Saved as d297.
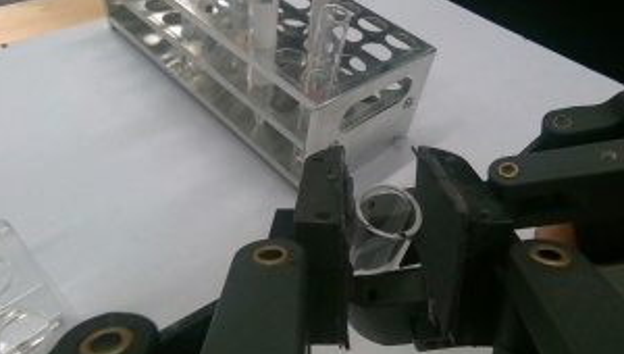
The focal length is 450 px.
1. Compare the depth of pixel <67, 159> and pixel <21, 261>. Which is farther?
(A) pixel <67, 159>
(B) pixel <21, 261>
A
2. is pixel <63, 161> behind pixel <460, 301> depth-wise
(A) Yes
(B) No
A
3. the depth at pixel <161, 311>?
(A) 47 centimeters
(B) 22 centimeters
B
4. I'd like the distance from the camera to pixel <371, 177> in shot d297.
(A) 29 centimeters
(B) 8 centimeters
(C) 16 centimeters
A
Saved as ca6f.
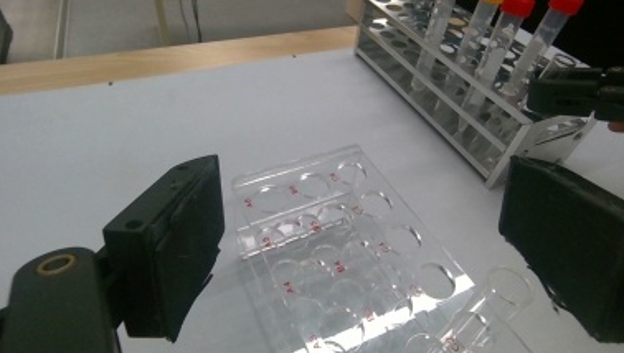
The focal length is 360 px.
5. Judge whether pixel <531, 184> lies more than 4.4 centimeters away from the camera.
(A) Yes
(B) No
A
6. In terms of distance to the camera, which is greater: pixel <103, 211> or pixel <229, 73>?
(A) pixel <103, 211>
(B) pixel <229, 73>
B
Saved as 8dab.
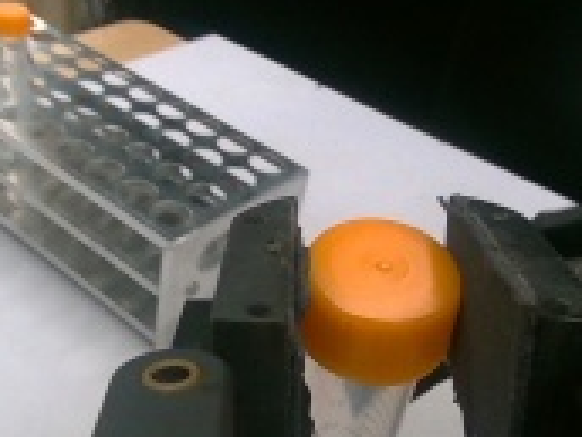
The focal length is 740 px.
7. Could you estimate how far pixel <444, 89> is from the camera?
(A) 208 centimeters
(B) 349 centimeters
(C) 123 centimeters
C
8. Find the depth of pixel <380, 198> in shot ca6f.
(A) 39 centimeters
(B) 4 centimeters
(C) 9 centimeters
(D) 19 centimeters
D
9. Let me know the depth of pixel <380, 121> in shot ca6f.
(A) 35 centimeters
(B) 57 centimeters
A
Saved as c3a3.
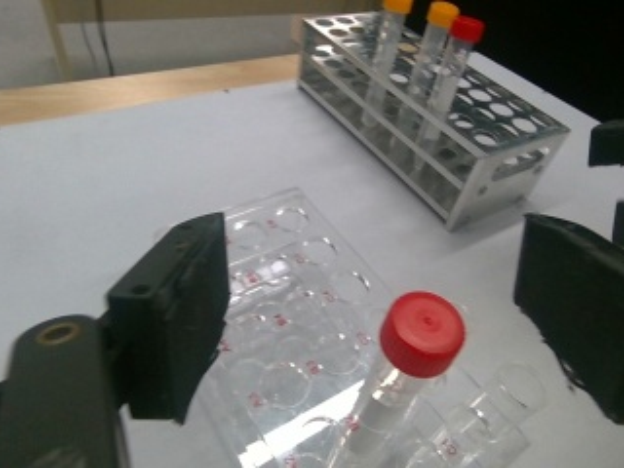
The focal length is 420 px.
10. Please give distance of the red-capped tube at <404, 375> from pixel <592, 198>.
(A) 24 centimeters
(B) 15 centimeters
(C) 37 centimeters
C
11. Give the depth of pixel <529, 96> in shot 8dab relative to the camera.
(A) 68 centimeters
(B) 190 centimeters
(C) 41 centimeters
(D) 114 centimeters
D
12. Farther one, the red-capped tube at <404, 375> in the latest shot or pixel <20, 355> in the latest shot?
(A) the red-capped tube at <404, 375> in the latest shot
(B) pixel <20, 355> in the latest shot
A
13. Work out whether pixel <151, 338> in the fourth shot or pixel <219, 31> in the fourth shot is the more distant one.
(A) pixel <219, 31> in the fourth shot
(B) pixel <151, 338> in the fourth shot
A
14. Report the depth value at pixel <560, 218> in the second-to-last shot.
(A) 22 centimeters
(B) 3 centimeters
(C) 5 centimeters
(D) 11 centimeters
A
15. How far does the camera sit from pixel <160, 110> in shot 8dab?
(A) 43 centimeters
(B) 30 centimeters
A
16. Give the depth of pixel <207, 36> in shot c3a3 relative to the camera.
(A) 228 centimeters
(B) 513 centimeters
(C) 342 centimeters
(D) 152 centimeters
A
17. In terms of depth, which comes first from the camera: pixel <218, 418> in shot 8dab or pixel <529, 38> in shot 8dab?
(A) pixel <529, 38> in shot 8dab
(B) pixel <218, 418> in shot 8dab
B
